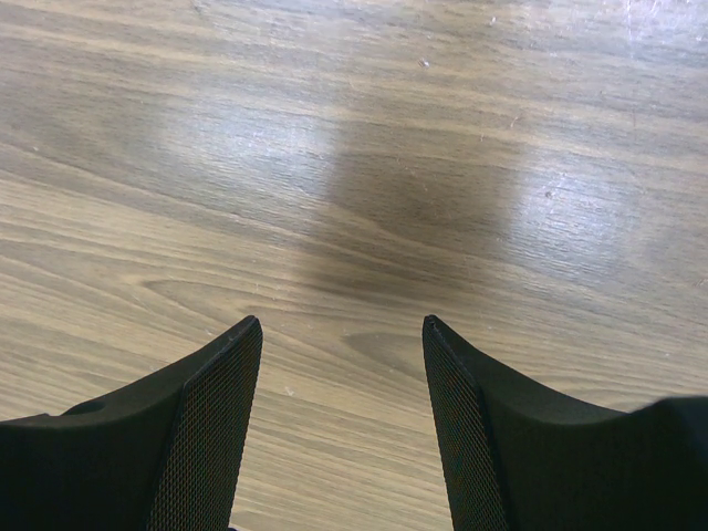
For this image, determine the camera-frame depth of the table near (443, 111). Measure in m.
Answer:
about 0.127 metres
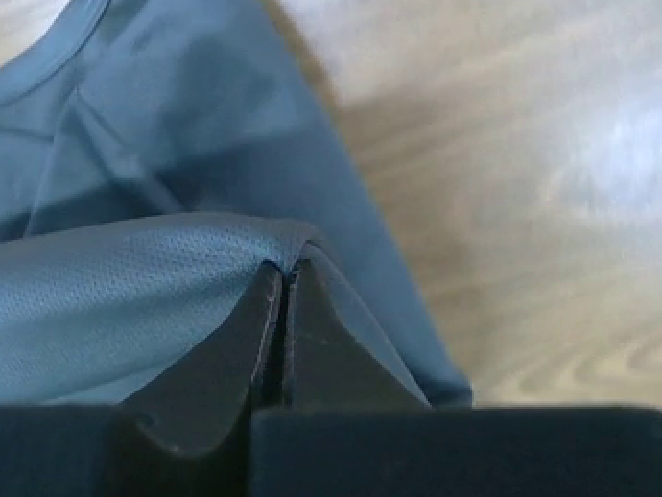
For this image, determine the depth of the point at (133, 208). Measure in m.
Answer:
about 0.275 metres
